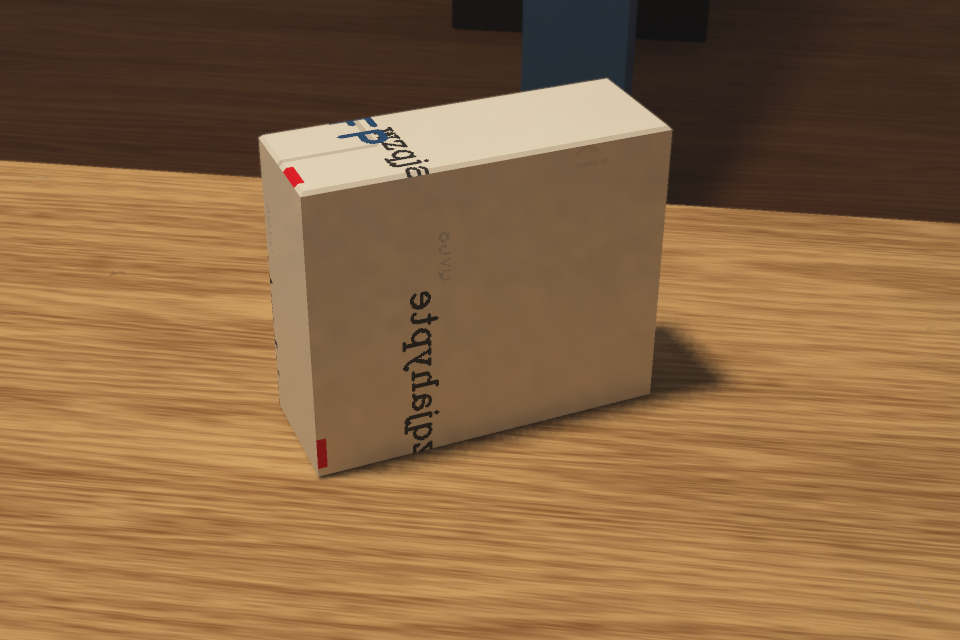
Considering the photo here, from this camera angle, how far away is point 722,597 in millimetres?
289

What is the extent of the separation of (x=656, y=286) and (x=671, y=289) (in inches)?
2.38

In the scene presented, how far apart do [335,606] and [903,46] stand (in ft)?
7.00

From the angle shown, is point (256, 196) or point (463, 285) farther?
point (256, 196)

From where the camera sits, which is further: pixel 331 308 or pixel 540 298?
pixel 540 298

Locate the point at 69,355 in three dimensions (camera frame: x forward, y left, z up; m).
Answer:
(0.362, 0.102, -0.009)

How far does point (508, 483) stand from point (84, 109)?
1.82m

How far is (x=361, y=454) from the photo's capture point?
12.66 inches

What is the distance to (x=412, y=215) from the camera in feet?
0.97

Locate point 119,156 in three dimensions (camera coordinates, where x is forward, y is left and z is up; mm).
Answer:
(1895, 471, 213)

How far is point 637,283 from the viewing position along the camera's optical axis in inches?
12.95

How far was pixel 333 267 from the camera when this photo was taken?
11.59 inches

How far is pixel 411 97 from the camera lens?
2.07 metres

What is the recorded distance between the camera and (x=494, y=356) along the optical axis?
32.3 centimetres

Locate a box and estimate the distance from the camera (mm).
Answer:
(463, 268), 308 mm

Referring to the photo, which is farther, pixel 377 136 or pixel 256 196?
pixel 256 196

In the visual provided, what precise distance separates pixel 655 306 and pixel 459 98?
1.76 metres

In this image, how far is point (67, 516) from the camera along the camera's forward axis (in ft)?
1.01
